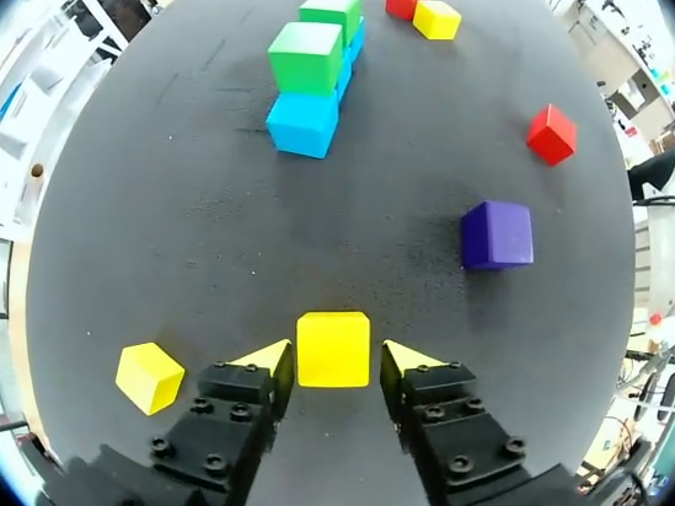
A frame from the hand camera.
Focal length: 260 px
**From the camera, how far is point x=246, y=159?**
about 0.146m

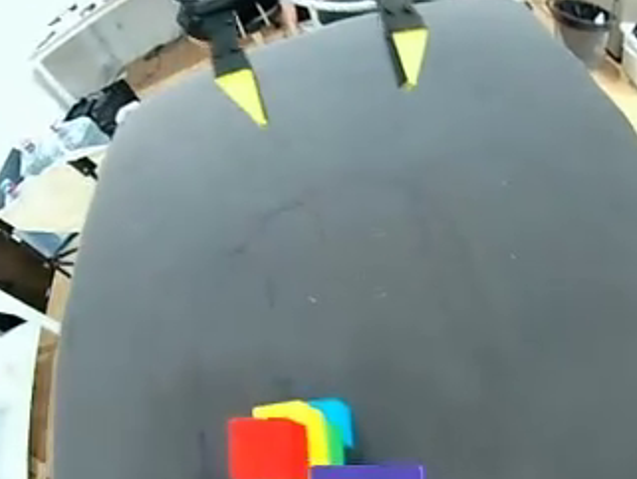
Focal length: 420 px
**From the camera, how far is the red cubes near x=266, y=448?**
about 0.170m

